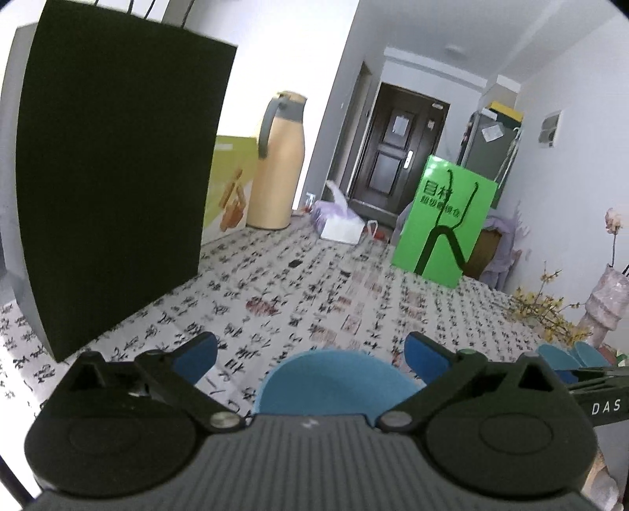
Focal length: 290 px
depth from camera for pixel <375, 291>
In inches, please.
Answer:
22.1 inches.
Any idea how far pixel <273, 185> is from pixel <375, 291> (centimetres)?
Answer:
32.2 centimetres.
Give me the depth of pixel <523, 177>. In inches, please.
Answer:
89.0 inches.
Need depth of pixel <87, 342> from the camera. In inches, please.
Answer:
9.9 inches.
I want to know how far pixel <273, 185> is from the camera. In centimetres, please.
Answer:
64.8 centimetres.
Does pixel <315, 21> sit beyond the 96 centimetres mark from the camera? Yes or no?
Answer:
Yes.
